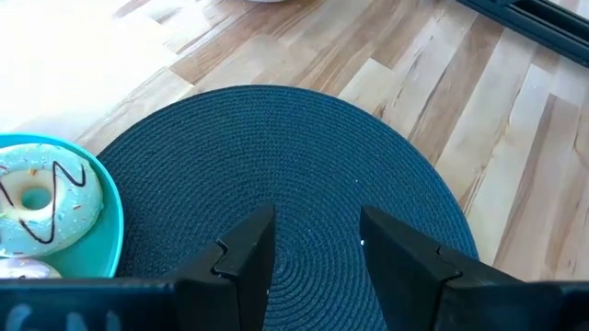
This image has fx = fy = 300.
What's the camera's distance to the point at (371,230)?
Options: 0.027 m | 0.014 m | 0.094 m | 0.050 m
0.094 m
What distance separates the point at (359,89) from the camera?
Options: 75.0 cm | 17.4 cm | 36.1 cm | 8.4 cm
36.1 cm
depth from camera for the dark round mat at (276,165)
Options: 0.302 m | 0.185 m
0.302 m
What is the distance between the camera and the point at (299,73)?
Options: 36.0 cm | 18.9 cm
36.0 cm
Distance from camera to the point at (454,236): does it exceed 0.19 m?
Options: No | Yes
Yes
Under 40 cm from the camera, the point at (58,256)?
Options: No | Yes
Yes
